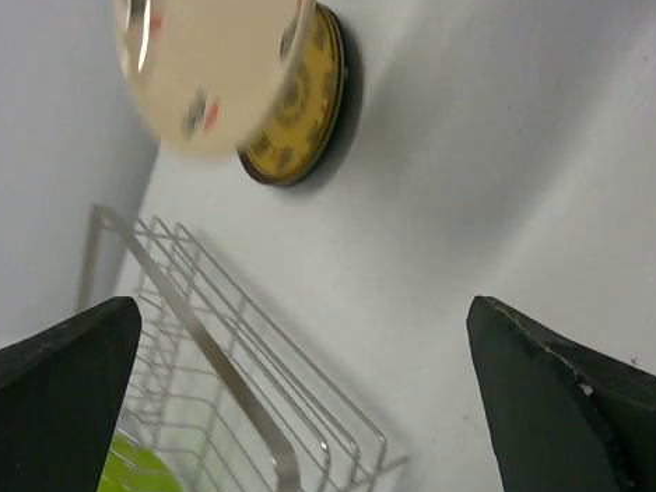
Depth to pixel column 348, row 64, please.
That's 41.3 centimetres.
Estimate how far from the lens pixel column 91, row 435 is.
Close to 12.0 centimetres.
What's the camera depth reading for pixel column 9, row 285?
About 83.1 centimetres from the camera.
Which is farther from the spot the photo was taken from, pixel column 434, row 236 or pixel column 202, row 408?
Pixel column 202, row 408.
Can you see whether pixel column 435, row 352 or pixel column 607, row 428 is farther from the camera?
That would be pixel column 435, row 352.
